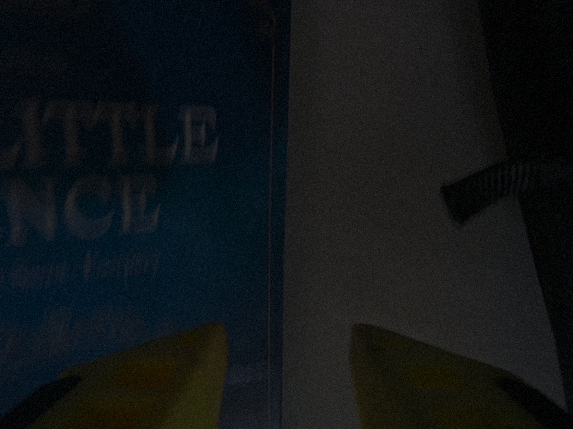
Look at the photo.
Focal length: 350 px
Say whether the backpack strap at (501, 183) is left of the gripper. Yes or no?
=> no
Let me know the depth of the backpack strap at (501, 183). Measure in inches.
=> Maybe 2.9 inches.
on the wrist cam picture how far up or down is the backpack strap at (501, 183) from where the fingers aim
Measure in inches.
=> You need 1.8 inches up.
